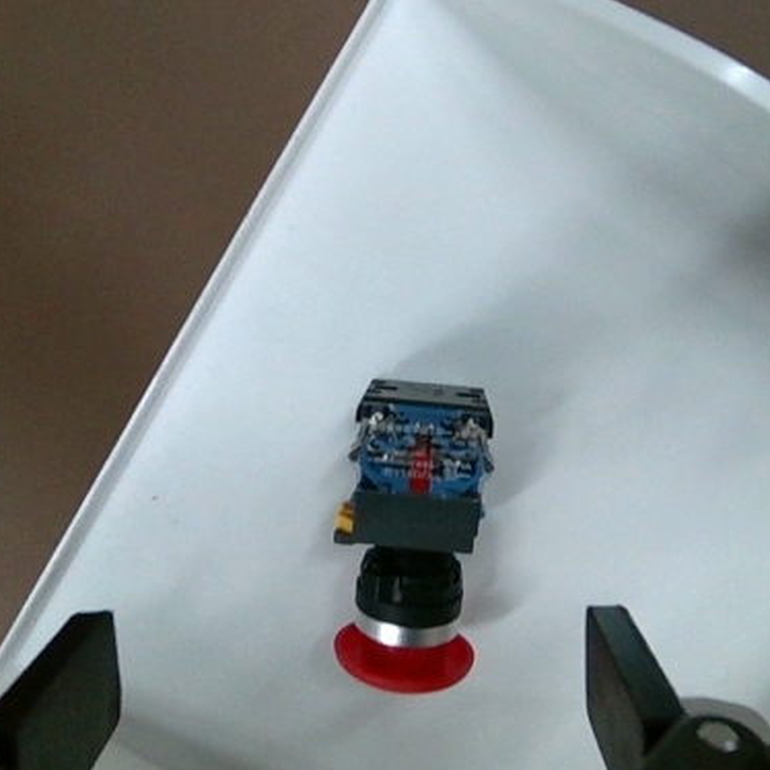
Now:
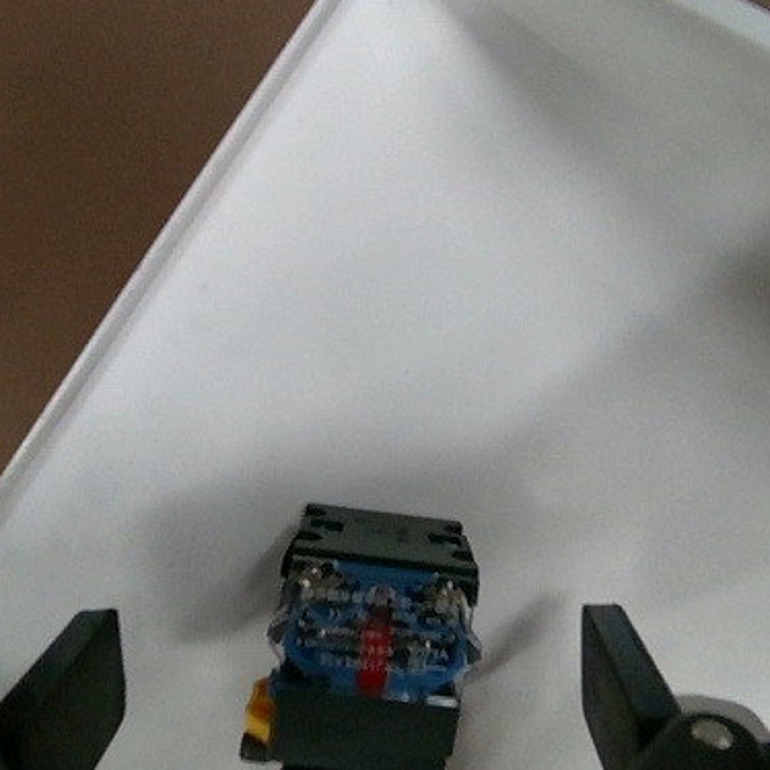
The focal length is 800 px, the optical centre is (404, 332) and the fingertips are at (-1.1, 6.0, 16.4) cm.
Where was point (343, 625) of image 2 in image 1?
[399, 449]
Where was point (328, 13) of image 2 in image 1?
[371, 28]
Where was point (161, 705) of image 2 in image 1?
[280, 511]
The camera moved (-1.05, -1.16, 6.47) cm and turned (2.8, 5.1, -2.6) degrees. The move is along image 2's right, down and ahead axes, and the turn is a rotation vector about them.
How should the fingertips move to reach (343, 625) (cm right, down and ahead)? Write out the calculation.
In image 1: (399, 449)
Lens distortion: small
With the camera's turn undone = (399, 449) rotated by (-2.8, -5.1, 2.6) degrees = (321, 488)
Shift in y = 488 - 625 = -137 px
Pixels from centre = 488 - 332 = 156 px
Depth = (focal length * move down - pixels from centre * move ahead) / shift = (800 * (-1.16) - 156 * 6.47) / (-137) = (-928 - 1009.32) / (-137) = -1937.32 / (-137) = 14.1 cm
Right of the camera = (x - centre x) * depth / focal length = (343 - 404) * 14.1 / 800 = -1.1 cm
Down from the camera = (y - centre y) * depth / focal length = (625 - 332) * 14.1 / 800 = 5.2 cm
Offset = (right, down, depth) - fingertips = (-1.1, 5.2, 14.1) - (-1.1, 6.0, 16.4) = (0.0, -0.8, -2.3) cm
Between the fingers? yes
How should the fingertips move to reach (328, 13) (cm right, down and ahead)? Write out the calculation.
In image 1: (371, 28)
Lens distortion: small
With the camera's turn undone = (371, 28) rotated by (-2.8, -5.1, 2.6) degrees = (313, 67)
Shift in y = 67 - 13 = 54 px
Pixels from centre = 67 - 332 = -265 px
Depth = (focal length * move down - pixels from centre * move ahead) / shift = (800 * (-1.16) - (-265) * 6.47) / 54 = (-928 - (-1714.55)) / 54 = 786.55 / 54 = 14.6 cm
Right of the camera = (x - centre x) * depth / focal length = (328 - 404) * 14.6 / 800 = -1.4 cm
Down from the camera = (y - centre y) * depth / focal length = (13 - 332) * 14.6 / 800 = -5.8 cm
Offset = (right, down, depth) - fingertips = (-1.4, -5.8, 14.6) - (-1.1, 6.0, 16.4) = (-0.3, -11.8, -1.8) cm
Between the fingers? no
